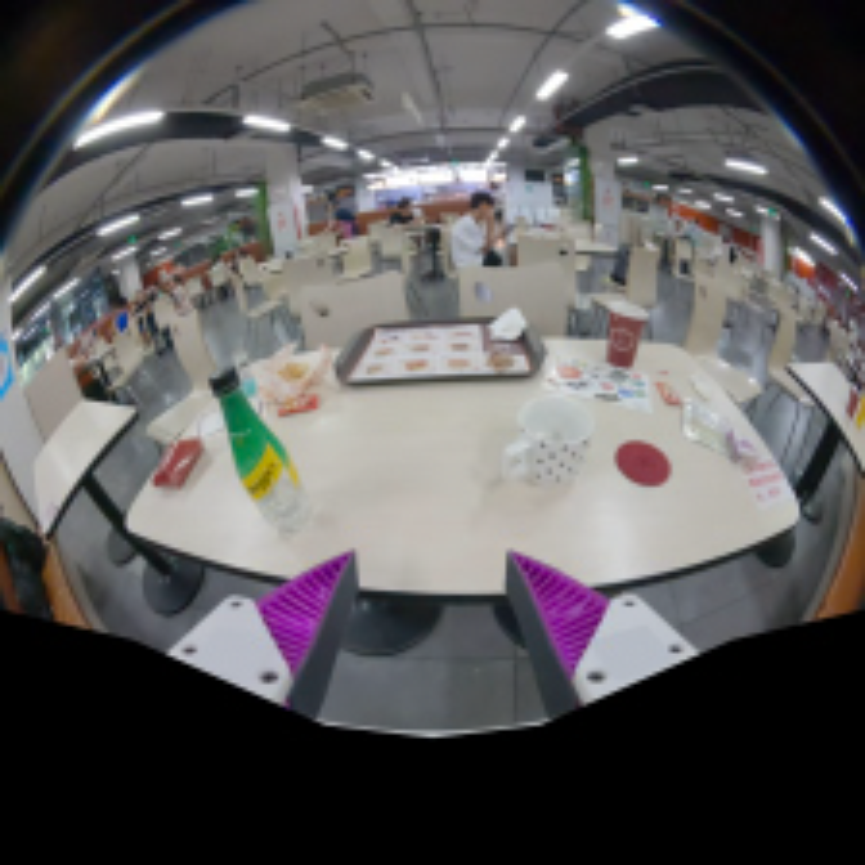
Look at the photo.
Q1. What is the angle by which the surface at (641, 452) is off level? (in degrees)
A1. 0°

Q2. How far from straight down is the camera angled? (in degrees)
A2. 50°

